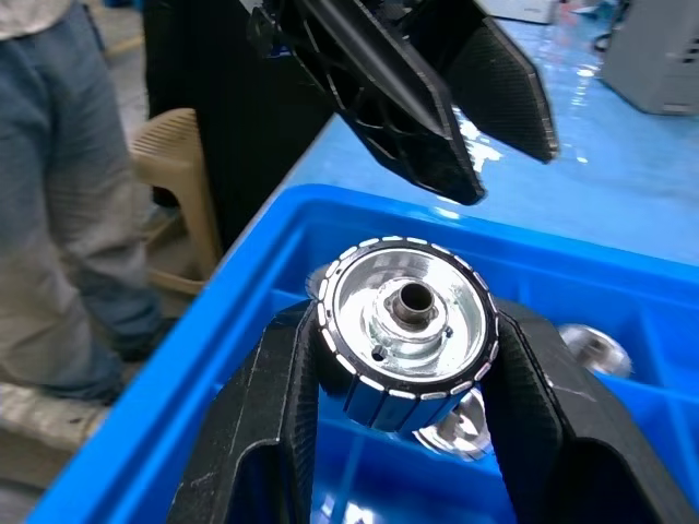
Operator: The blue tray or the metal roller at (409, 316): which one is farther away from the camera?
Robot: blue tray
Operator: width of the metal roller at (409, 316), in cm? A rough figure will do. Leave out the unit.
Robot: 3
